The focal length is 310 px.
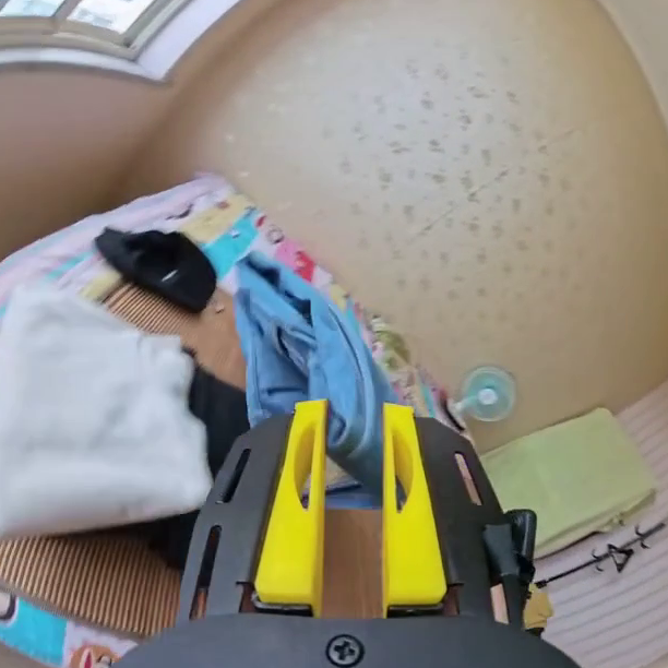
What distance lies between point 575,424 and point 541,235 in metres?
1.751

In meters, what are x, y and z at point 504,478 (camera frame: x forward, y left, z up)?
(2.193, -1.490, -1.188)

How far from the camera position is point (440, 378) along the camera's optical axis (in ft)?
6.665

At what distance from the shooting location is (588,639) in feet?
3.465

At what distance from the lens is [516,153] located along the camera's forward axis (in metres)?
1.313

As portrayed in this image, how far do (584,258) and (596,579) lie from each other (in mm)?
2551

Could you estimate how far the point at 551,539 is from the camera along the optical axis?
63.85 inches

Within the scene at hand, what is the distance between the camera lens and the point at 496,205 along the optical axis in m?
1.464

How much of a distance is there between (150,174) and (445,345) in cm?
203.9

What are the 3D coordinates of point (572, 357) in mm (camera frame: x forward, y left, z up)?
(1885, -1768, -76)

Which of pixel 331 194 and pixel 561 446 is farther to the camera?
pixel 561 446

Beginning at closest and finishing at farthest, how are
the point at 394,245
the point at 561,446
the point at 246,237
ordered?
the point at 246,237 → the point at 394,245 → the point at 561,446

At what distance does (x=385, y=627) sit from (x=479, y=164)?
1777 millimetres

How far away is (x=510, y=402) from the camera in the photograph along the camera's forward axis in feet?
5.429

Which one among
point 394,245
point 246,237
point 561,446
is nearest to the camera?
point 246,237

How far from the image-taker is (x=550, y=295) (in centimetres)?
167.7

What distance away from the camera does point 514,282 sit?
5.451 ft

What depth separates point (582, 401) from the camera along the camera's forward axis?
2080 millimetres

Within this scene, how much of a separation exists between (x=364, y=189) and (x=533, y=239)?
38.30 inches

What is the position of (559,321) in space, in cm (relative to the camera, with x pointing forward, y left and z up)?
(175.8, -149.8, 16.7)

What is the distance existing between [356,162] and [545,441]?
2.579 metres

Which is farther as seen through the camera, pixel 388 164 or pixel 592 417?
pixel 592 417
